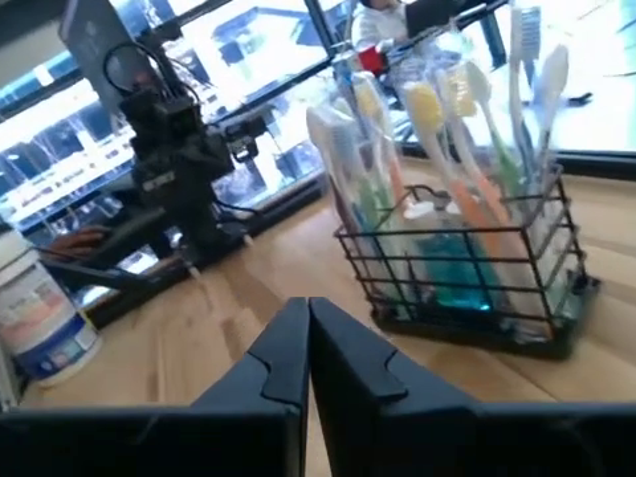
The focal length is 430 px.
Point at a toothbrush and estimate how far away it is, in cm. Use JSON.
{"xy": [477, 80], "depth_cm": 24.5}
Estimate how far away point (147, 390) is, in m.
0.483
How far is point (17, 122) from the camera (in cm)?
326.1
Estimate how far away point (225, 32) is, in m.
3.612
